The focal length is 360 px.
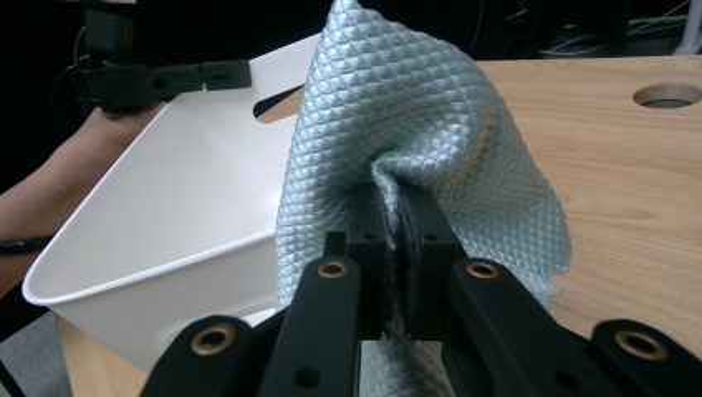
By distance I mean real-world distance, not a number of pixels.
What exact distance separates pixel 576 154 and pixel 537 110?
93mm

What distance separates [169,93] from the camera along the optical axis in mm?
298

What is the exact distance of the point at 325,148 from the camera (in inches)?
3.61

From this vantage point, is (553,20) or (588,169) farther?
(553,20)

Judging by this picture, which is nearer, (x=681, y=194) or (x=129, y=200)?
(x=129, y=200)

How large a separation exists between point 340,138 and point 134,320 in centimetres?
12.8

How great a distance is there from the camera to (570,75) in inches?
16.38

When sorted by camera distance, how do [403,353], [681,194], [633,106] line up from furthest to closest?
1. [633,106]
2. [681,194]
3. [403,353]

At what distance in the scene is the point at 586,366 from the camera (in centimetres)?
4.9

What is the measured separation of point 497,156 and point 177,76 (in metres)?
0.287

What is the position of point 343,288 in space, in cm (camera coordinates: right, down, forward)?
(-0.1, 1.6, 6.5)

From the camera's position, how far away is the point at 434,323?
80mm

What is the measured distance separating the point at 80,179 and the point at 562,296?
0.375m

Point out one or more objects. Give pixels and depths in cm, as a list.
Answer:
- pale blue-grey cloth (414,124): 9.4 cm

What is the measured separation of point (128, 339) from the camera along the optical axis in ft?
0.530

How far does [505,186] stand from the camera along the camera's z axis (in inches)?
4.22

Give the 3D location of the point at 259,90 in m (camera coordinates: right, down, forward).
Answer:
(-0.085, -0.100, 0.333)

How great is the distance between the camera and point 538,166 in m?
0.315
